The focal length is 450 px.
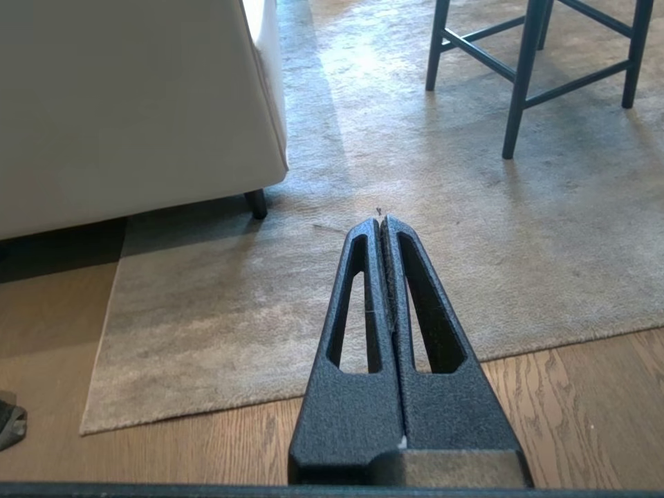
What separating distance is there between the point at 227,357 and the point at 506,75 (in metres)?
0.85

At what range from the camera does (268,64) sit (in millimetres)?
796

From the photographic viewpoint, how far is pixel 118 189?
2.860 feet

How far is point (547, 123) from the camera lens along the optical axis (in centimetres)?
113.4

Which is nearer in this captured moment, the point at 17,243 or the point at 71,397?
the point at 71,397

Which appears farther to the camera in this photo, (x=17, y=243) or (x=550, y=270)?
(x=17, y=243)

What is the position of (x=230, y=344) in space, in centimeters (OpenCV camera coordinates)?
(-19.3, 18.4, 85.4)

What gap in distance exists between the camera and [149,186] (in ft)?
2.87

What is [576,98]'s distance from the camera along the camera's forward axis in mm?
1181

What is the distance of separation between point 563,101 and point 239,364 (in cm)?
106.5

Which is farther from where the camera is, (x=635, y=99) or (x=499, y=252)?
(x=635, y=99)

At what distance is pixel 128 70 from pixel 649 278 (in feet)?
3.21

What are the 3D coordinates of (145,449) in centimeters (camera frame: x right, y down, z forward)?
(-31.7, 34.3, 76.1)

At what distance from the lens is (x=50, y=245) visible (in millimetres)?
1116

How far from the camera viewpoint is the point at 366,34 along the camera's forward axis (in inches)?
61.23

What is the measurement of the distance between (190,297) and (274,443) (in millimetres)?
361

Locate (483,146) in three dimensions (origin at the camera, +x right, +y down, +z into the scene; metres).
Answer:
(0.382, -0.257, 1.112)

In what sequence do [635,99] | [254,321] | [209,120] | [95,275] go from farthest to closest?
1. [635,99]
2. [95,275]
3. [254,321]
4. [209,120]

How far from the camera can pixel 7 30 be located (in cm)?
63.6

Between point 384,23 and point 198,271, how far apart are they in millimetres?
1166

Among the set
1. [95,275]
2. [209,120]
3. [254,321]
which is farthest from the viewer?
[95,275]

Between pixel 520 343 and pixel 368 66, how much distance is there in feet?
3.37

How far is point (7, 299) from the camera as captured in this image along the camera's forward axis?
1024 mm
